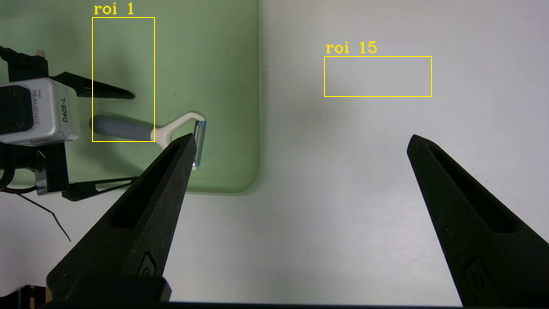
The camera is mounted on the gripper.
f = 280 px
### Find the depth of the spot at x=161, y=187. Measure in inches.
3.4

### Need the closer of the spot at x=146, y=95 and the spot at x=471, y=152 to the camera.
spot at x=471, y=152

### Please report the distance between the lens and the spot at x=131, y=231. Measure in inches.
2.8

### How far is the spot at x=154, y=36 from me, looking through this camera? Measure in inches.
12.9

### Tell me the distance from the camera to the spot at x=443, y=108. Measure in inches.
10.5

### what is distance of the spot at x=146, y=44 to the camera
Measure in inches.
13.1

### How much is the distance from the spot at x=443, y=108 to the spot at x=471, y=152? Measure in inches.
1.9

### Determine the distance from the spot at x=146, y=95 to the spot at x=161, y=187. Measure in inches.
11.3

